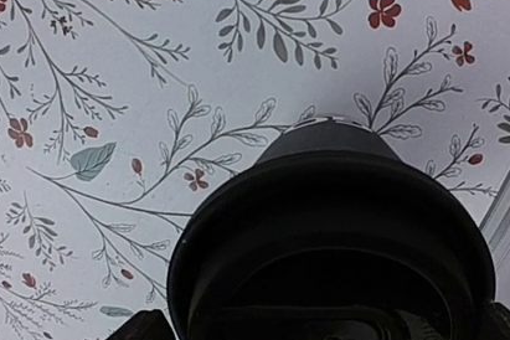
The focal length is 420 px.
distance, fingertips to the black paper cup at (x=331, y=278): 1.8 cm
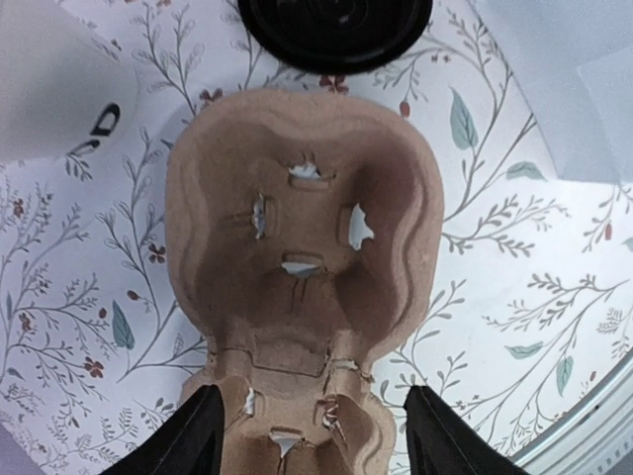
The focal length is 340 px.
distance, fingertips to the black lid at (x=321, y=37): 15.4 cm
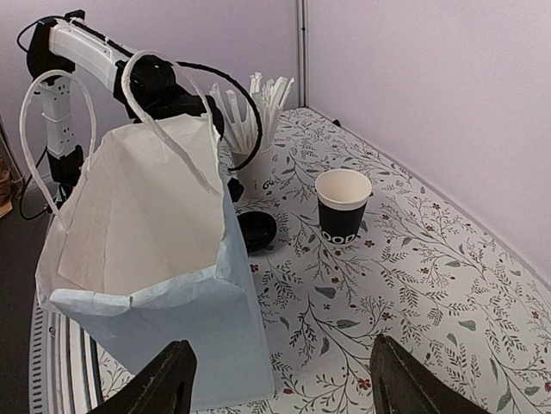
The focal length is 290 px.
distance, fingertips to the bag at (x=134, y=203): 27.2 cm
